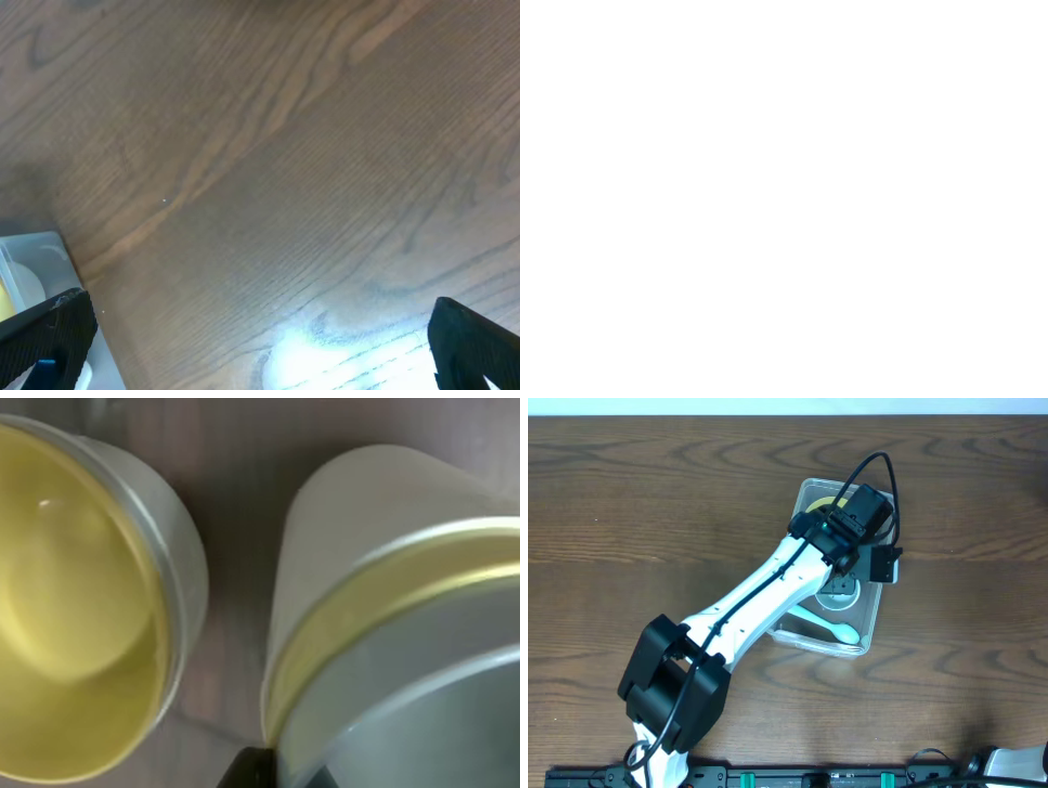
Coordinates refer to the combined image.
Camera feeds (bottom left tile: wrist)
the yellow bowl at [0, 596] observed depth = 22.6 centimetres
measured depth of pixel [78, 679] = 22.9 centimetres
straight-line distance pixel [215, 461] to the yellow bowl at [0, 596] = 10.4 centimetres
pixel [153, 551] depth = 15.7 centimetres
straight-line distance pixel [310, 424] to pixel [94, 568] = 10.2 centimetres
